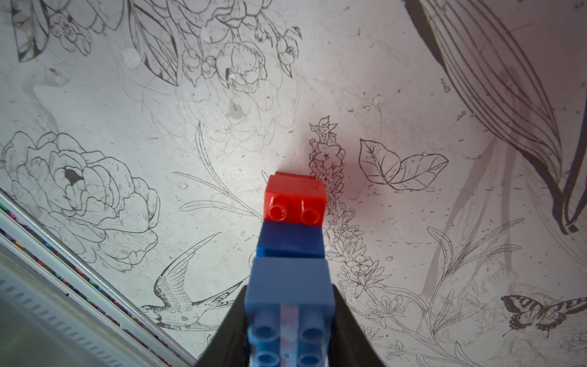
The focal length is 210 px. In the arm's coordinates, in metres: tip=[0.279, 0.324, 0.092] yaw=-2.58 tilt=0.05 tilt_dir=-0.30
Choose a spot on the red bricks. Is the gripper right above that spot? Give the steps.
Red bricks: at (296, 197)
Spot straight below the gripper: (290, 297)
Error right in the picture ~ 0.002 m
Error up in the picture ~ 0.034 m
Picture right, in the arm's axes = (cos(yaw), sin(yaw)) = (cos(-2.58), sin(-2.58)) = (-0.846, -0.533)
Picture up, in the arm's axes = (-sin(yaw), cos(yaw)) = (0.533, -0.846)
Move = error right * picture right + error up * picture up = 0.002 * (-0.846, -0.533) + 0.034 * (0.533, -0.846) = (0.016, -0.030) m
Goal = tip + move = (0.279, 0.324) + (0.016, -0.030) = (0.295, 0.294) m
Distance to move = sqrt(0.016**2 + (-0.030)**2) = 0.034 m
Lined up (within 0.02 m)? 0.034 >= 0.02, so no
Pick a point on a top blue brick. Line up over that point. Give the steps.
Top blue brick: at (290, 285)
Spot straight below the gripper: (290, 297)
Error right in the picture ~ 0.000 m
Error up in the picture ~ 0.021 m
Picture right, in the arm's axes = (cos(yaw), sin(yaw)) = (cos(-2.58), sin(-2.58)) = (-0.846, -0.533)
Picture up, in the arm's axes = (-sin(yaw), cos(yaw)) = (0.533, -0.846)
Move = error right * picture right + error up * picture up = 0.000 * (-0.846, -0.533) + 0.021 * (0.533, -0.846) = (0.011, -0.018) m
Goal = tip + move = (0.279, 0.324) + (0.011, -0.018) = (0.290, 0.306) m
Distance to move = sqrt(0.011**2 + (-0.018)**2) = 0.021 m
Lined up to begin with (within 0.02 m)? 0.021 >= 0.02, so no
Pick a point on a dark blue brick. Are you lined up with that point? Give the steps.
Dark blue brick: at (290, 243)
Spot straight below the gripper: (290, 297)
Error right in the picture ~ -0.001 m
Error up in the picture ~ 0.022 m
Picture right, in the arm's axes = (cos(yaw), sin(yaw)) = (cos(-2.58), sin(-2.58)) = (-0.846, -0.533)
Picture up, in the arm's axes = (-sin(yaw), cos(yaw)) = (0.533, -0.846)
Move = error right * picture right + error up * picture up = -0.001 * (-0.846, -0.533) + 0.022 * (0.533, -0.846) = (0.013, -0.018) m
Goal = tip + move = (0.279, 0.324) + (0.013, -0.018) = (0.292, 0.306) m
Distance to move = sqrt(0.013**2 + (-0.018)**2) = 0.022 m
Lined up (within 0.02 m)? 0.022 >= 0.02, so no
